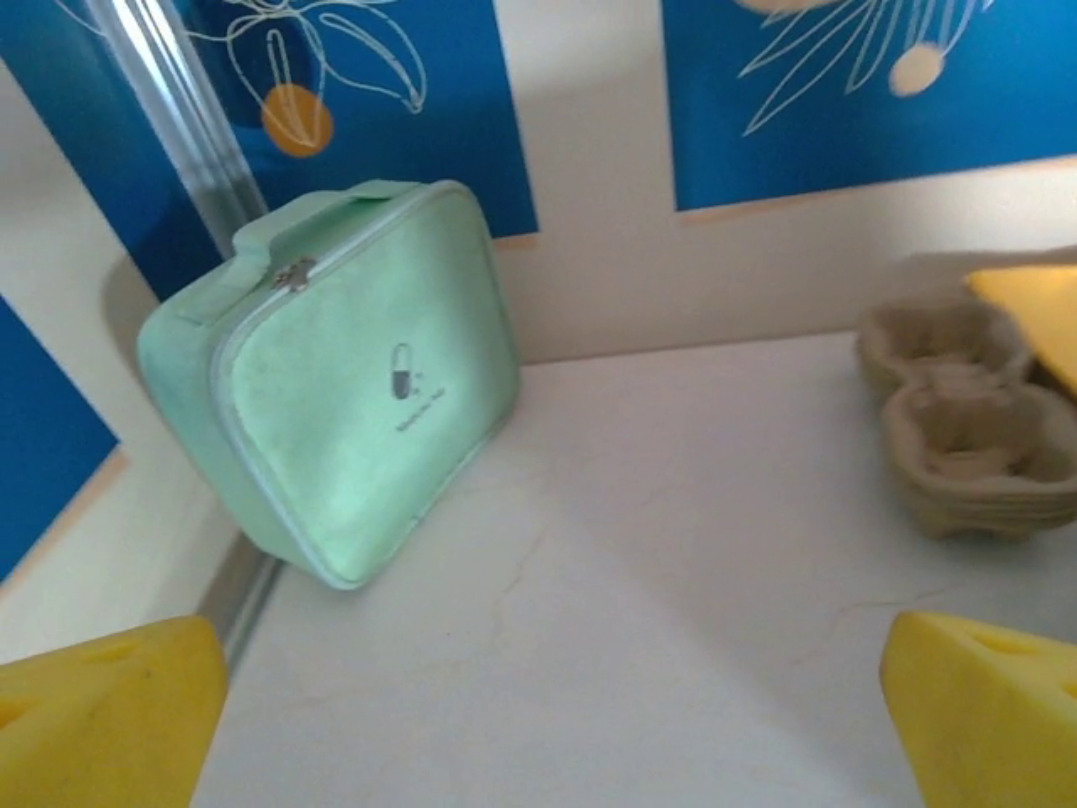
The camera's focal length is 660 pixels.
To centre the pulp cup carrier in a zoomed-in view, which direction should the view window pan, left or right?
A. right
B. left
A.
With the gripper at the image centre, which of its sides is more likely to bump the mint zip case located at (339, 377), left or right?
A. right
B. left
B.
